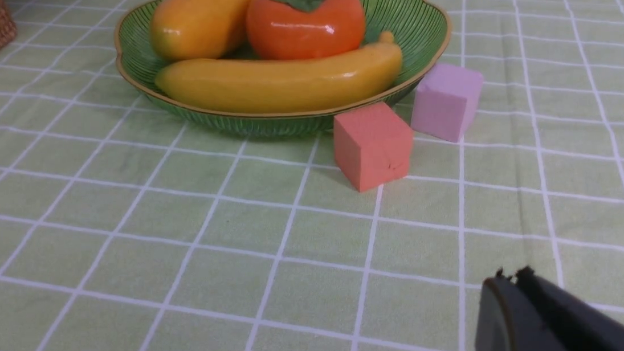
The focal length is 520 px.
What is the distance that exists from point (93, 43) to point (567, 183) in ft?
1.305

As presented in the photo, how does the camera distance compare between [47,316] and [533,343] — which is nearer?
[533,343]

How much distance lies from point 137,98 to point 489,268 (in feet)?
0.920

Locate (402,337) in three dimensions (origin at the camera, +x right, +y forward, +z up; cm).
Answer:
(4.2, 23.9, -7.5)

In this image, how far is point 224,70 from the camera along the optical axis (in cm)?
35.5

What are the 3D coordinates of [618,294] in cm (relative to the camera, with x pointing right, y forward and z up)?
(14.9, 25.2, -5.8)

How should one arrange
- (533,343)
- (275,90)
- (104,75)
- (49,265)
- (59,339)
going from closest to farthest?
1. (533,343)
2. (59,339)
3. (49,265)
4. (275,90)
5. (104,75)

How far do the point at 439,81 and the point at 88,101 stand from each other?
0.851 ft

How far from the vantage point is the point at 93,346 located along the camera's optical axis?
0.241 metres

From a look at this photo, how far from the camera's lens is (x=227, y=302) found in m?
0.256

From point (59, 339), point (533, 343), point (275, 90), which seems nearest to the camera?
point (533, 343)

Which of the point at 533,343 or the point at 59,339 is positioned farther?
the point at 59,339

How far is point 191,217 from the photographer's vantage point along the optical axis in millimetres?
301

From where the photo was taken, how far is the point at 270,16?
1.208 ft

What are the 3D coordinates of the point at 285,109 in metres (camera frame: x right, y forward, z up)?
(-0.018, 0.353, 0.045)

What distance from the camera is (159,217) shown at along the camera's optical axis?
0.302 metres

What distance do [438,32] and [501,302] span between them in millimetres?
330

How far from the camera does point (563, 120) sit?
36.0 centimetres

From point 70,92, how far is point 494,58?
337 mm

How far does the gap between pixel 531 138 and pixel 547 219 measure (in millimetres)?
74

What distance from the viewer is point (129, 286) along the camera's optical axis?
266 mm

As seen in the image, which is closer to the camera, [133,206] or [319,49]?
[133,206]

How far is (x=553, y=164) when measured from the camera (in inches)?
12.83
